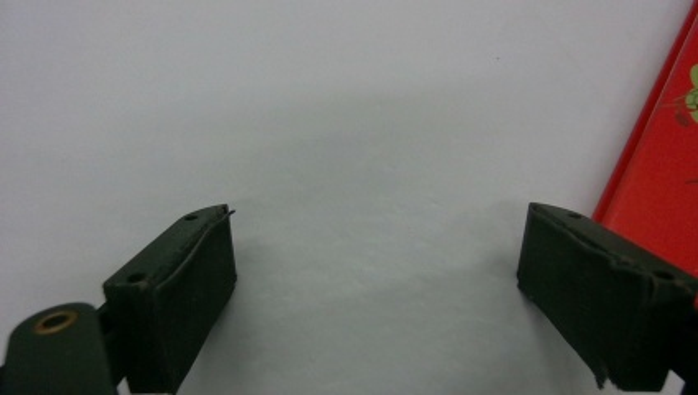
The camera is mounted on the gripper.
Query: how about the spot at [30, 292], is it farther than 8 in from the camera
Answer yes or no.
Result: No.
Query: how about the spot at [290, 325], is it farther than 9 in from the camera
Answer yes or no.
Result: No.
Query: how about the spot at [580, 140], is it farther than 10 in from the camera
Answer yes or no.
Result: No.
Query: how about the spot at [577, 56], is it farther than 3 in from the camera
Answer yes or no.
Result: Yes.
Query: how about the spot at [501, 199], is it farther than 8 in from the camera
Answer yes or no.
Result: No.
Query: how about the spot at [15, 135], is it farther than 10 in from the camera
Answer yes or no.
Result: No.
